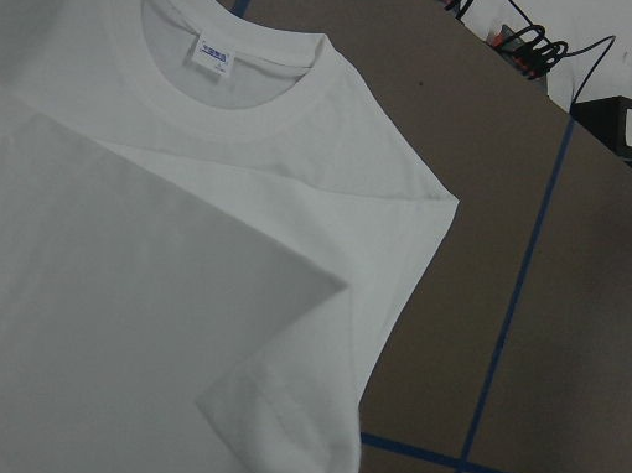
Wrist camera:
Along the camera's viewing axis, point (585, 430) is 70.4 cm out.
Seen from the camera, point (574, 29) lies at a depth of 81.4 cm.
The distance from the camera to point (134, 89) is 39.6 cm.
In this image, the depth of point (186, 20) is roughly 41.5 cm.
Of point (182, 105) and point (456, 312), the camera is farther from point (456, 312).
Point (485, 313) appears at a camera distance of 59.9 cm.
